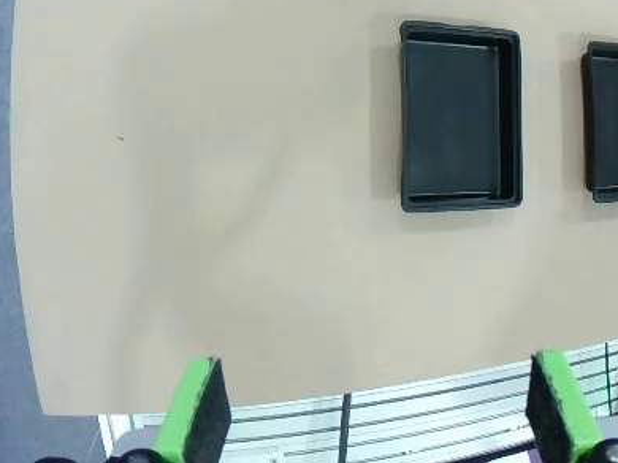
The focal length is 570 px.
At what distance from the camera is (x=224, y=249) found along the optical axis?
552mm

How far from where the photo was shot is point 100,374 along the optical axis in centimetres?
54.3

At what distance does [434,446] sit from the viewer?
0.79 meters

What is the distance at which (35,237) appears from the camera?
513mm

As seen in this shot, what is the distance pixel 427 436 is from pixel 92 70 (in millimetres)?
650

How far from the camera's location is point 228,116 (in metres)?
0.54

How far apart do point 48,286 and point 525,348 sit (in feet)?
1.74

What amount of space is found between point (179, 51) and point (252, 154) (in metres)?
0.12

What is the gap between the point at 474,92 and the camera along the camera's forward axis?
0.58 meters

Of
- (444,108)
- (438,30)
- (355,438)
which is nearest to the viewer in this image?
(438,30)

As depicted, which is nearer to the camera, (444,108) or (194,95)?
(194,95)

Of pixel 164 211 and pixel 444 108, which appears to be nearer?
pixel 164 211

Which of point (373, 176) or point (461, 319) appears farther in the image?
point (461, 319)

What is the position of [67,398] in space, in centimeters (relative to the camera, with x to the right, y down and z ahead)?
(-25.2, 17.3, 53.9)

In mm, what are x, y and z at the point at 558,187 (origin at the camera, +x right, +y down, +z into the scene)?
(289, -49, 619)

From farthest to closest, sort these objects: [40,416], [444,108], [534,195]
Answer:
[40,416]
[534,195]
[444,108]

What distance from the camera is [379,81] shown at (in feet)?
1.84

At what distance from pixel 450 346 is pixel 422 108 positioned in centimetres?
26.3

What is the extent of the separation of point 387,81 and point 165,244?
0.898ft

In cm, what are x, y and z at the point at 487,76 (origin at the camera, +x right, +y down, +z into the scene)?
(19.2, -16.7, 58.2)

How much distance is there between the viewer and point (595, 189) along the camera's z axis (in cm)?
59.9

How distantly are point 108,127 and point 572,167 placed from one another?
513mm

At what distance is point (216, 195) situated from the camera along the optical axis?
1.782 feet
